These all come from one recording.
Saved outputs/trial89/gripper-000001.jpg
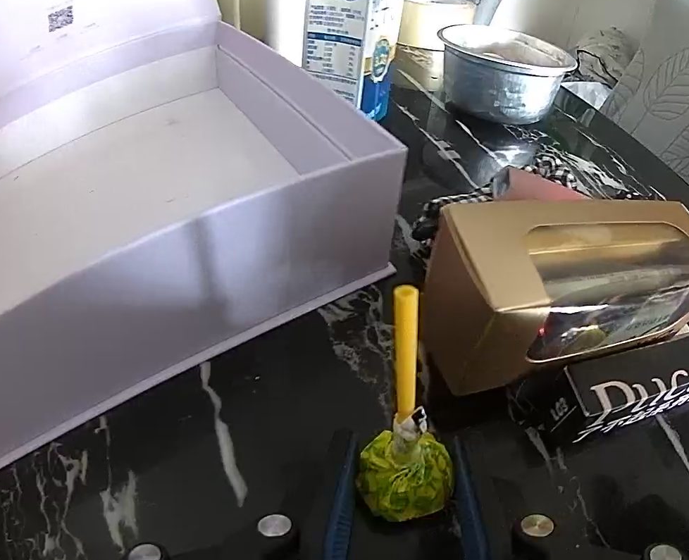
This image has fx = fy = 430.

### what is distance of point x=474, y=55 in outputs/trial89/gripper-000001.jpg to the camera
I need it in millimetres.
232 mm

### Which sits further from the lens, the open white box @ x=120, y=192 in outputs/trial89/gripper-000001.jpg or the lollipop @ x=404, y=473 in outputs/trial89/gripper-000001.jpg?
the open white box

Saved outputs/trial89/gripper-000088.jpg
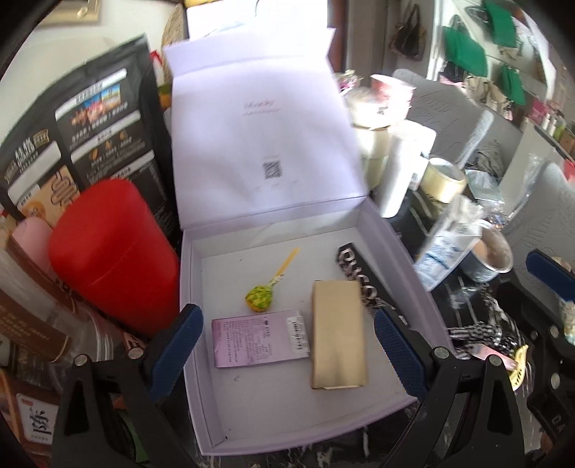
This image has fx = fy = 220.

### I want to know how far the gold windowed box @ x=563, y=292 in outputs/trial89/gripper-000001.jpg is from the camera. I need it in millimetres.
96 mm

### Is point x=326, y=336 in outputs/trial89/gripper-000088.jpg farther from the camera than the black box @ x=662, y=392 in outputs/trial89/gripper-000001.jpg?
yep

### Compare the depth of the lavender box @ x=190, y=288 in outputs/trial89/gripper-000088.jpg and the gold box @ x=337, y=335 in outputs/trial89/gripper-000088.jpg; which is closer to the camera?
the gold box

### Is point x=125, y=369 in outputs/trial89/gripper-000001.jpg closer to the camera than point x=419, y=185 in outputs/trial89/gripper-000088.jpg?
yep

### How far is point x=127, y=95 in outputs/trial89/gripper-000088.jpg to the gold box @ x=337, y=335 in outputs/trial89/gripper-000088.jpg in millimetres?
306 mm

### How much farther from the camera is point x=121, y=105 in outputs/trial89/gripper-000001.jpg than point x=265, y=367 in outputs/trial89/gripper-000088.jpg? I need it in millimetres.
70 mm

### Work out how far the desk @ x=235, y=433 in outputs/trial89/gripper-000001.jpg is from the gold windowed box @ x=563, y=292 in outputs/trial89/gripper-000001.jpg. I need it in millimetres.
106 mm

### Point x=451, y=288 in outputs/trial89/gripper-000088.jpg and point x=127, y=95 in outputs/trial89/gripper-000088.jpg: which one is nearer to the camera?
point x=127, y=95 in outputs/trial89/gripper-000088.jpg

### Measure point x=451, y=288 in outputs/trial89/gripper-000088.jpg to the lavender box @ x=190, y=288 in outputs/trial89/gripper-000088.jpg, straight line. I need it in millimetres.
323 mm

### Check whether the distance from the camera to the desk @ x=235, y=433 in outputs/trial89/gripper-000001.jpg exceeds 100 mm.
yep

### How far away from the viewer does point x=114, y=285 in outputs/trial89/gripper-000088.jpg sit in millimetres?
123 mm

